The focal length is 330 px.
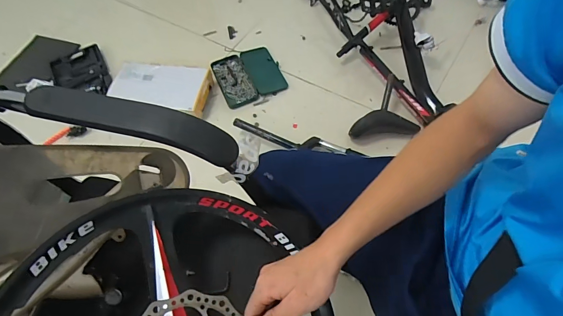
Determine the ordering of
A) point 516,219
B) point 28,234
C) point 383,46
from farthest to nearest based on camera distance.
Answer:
point 383,46 → point 28,234 → point 516,219

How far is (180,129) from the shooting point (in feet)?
1.321

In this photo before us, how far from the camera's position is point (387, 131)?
1089 millimetres

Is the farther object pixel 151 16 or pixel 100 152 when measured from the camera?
pixel 151 16

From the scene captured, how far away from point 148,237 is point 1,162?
19.6 cm

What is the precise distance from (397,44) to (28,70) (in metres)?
1.503

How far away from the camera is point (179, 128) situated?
1.319ft

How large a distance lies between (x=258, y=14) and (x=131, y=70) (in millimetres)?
585

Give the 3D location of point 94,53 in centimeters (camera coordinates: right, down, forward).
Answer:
(-77.9, -43.5, 138.7)

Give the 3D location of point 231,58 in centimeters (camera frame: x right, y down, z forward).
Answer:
(-19.8, -39.6, 132.3)

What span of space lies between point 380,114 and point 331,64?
35.4 cm

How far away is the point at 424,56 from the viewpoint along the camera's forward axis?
1272 millimetres

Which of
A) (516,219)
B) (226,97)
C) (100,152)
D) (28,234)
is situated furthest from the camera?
(226,97)

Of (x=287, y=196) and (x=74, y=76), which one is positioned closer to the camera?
(x=287, y=196)

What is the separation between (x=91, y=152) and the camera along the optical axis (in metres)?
0.455

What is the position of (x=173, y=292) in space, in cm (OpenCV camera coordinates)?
(-13.3, 16.6, 41.0)

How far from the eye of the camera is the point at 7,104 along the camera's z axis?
459 millimetres

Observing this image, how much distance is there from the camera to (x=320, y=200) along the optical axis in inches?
21.16

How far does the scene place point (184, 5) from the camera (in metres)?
1.489

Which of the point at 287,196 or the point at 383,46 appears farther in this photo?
the point at 383,46

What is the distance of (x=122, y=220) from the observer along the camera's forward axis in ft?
1.380

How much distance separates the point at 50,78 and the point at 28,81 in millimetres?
77

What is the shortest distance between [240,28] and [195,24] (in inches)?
7.58
